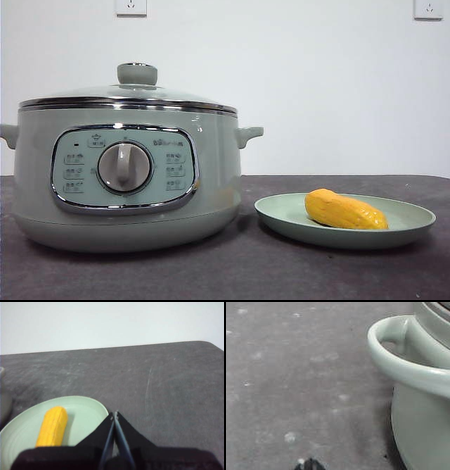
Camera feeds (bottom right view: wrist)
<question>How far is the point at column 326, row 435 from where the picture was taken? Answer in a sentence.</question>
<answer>The camera sees the point at column 326, row 435 at a depth of 12.7 inches.</answer>
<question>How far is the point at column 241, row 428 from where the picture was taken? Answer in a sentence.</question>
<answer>The camera sees the point at column 241, row 428 at a depth of 12.9 inches.</answer>
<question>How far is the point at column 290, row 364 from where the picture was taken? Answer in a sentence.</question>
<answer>The camera sees the point at column 290, row 364 at a depth of 16.7 inches.</answer>
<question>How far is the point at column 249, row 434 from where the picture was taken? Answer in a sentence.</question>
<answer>The camera sees the point at column 249, row 434 at a depth of 12.7 inches.</answer>
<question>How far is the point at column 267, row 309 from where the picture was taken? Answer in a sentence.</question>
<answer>The camera sees the point at column 267, row 309 at a depth of 21.9 inches.</answer>
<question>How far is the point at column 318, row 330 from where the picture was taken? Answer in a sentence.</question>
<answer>The camera sees the point at column 318, row 330 at a depth of 19.5 inches.</answer>
